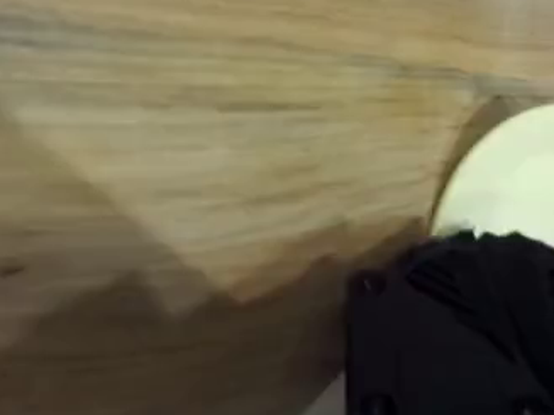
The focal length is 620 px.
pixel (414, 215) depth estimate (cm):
20.1
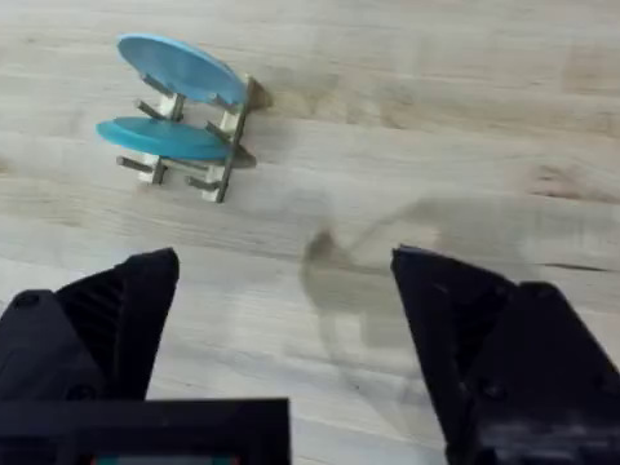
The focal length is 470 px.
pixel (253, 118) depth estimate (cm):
45.7
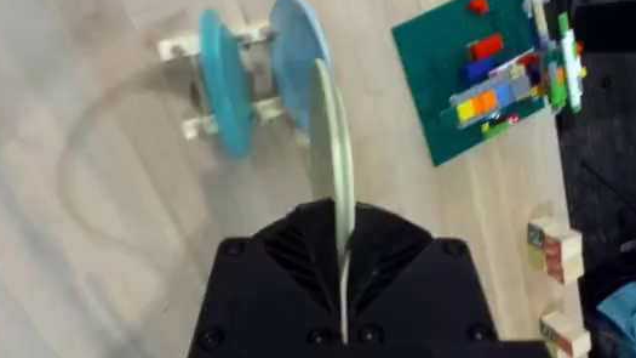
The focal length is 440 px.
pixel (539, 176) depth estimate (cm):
55.0
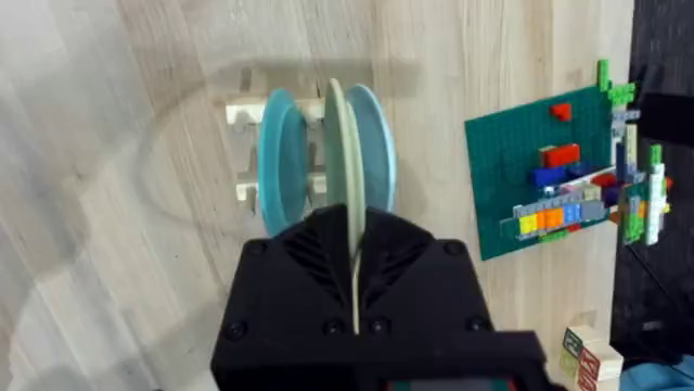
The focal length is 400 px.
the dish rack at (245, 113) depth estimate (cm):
32.3
